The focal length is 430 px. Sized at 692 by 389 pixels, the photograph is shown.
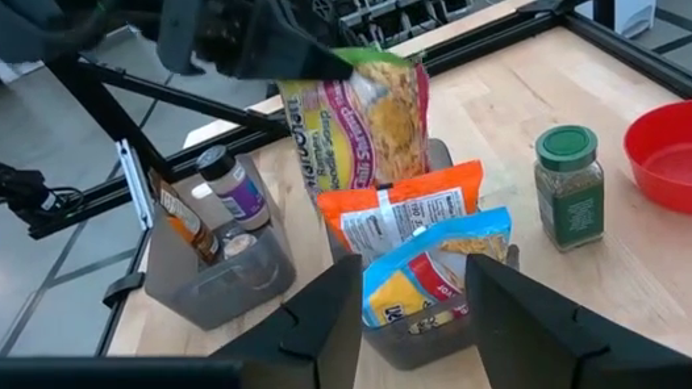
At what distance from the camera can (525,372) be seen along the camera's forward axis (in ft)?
0.234

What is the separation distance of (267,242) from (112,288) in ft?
0.954

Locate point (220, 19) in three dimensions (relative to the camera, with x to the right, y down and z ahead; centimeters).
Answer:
(-7.7, -10.9, 26.8)

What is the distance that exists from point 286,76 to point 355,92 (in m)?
0.051

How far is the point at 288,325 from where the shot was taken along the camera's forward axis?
0.068 metres

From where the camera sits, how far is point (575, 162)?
1.011ft

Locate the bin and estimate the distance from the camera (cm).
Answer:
[417,333], 31.2 cm

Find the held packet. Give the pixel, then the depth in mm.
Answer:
(363, 108), 319 mm

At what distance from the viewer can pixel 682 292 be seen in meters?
0.305

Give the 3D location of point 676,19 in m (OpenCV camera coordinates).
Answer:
(1.651, -0.878, 2.007)

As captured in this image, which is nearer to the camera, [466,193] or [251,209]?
[466,193]

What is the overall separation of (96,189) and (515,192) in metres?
0.761

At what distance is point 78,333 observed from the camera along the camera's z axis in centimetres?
195.0

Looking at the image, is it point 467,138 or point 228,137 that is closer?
point 467,138

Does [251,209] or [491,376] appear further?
[251,209]

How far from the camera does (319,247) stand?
507mm

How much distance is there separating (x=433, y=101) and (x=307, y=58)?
15.02 inches

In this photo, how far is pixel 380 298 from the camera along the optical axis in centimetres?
27.9

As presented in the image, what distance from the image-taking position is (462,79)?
0.661 metres
